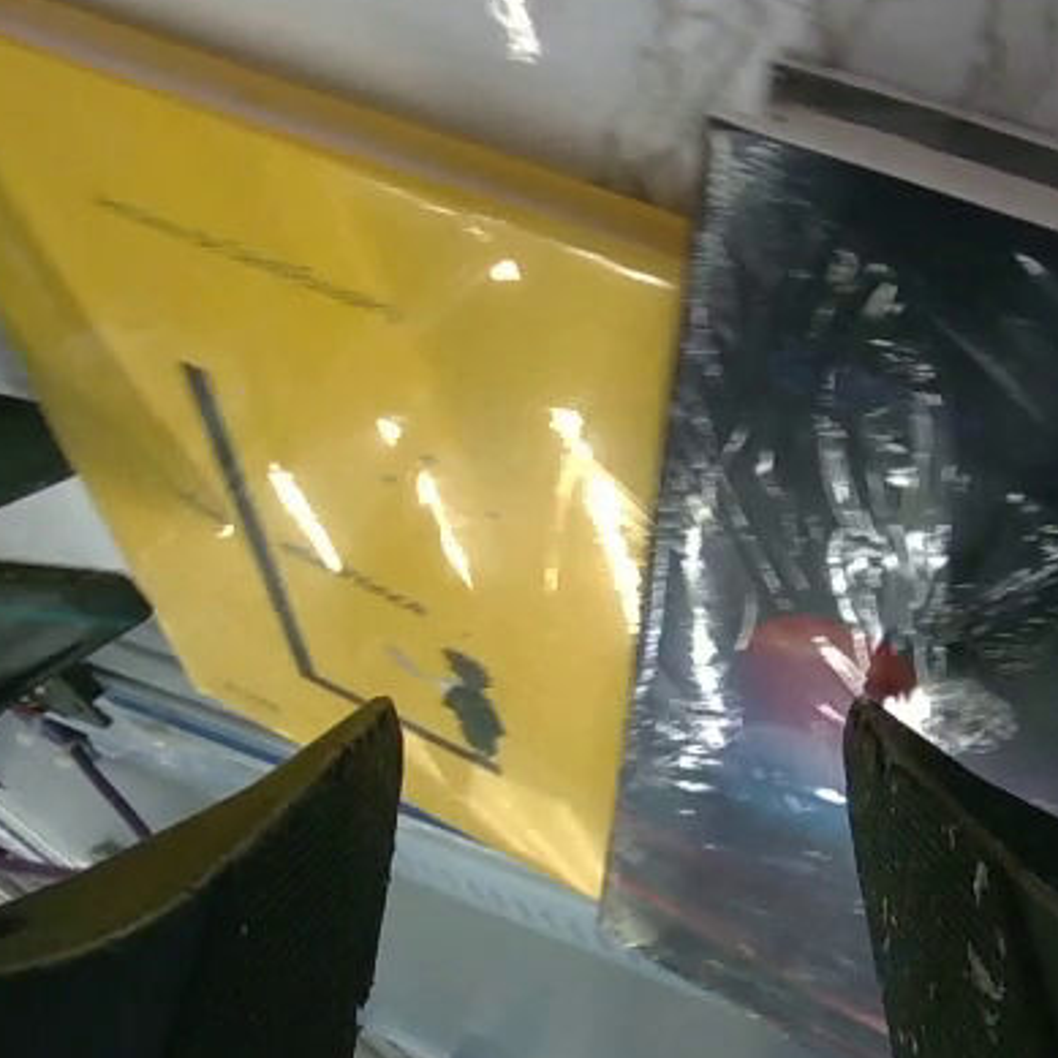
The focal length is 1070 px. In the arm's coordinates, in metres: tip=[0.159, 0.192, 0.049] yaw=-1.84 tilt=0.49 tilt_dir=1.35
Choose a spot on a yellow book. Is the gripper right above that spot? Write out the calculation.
Yellow book: at (349, 352)
Going straight down, the gripper lands at: (682, 613)
Gap right in the picture ≈ -0.060 m
Gap up in the picture ≈ 0.024 m
Picture right, in the arm's axes = (cos(yaw), sin(yaw)) = (cos(-1.84), sin(-1.84)) = (-0.266, -0.964)
Picture up, in the arm's axes = (-sin(yaw), cos(yaw)) = (0.964, -0.266)
Move = gap right × picture right + gap up × picture up = -0.060 × (-0.266, -0.964) + 0.024 × (0.964, -0.266) = (0.039, 0.051) m
Goal = tip + move = (0.159, 0.192) + (0.039, 0.051) = (0.198, 0.243) m
Distance to move = √(0.039² + 0.051²) = 0.064 m
Lined up (within 0.02 m)? 0.064 ≥ 0.02, so no
